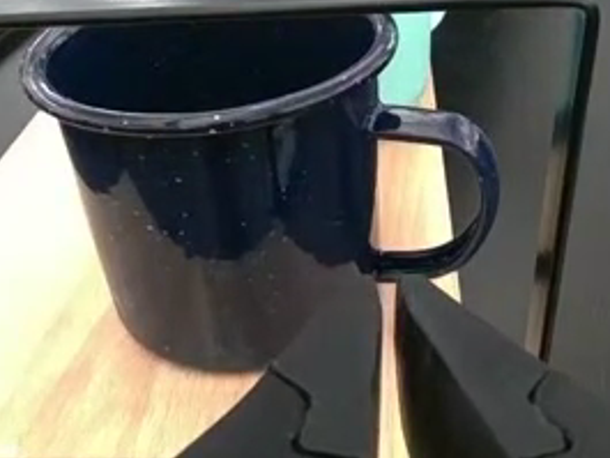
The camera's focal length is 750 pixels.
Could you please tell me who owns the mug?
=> I'm sorry, but I can't tell who owns the mug from the photo.
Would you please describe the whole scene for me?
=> A dark, speckled mug with a curved handle stands on a light wooden surface. Two dark gripper fingers reach in from the bottom of the view, near the handle. Part of a teal object shows behind the mug, and there are dark surfaces around the edges.
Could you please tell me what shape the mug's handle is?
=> The handle is a rounded, curved loop.
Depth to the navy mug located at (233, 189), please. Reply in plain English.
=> The camera is 199 millimeters from the navy mug located at (233, 189).
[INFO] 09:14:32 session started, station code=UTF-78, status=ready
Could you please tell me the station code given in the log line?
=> The station code is UTF-78.
